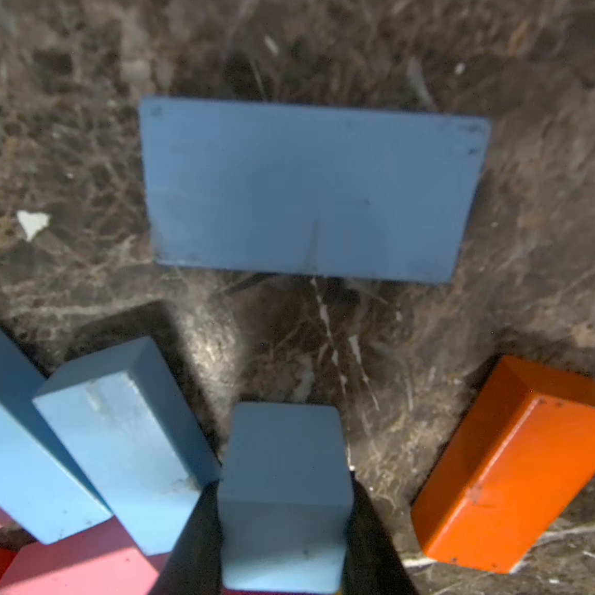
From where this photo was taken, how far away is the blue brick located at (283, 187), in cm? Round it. I'd say 6 cm.
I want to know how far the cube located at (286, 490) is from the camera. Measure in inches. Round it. The camera is 3 in from the cube located at (286, 490).
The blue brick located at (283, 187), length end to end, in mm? Somewhere around 60 mm.
